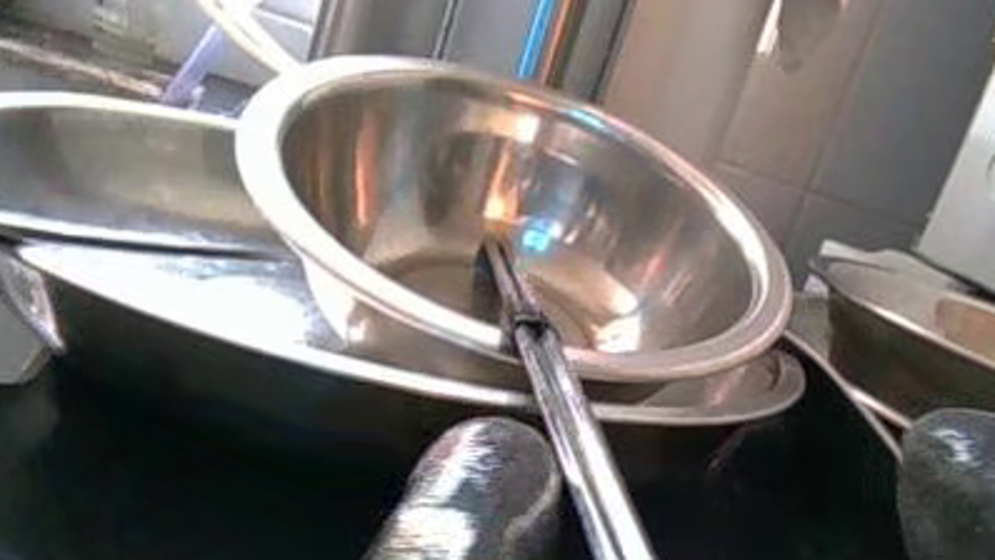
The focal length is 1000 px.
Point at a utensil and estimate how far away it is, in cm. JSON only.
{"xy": [381, 163], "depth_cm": 23.9}
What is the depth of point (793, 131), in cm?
73.5
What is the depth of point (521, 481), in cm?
8.9
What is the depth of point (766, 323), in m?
0.220
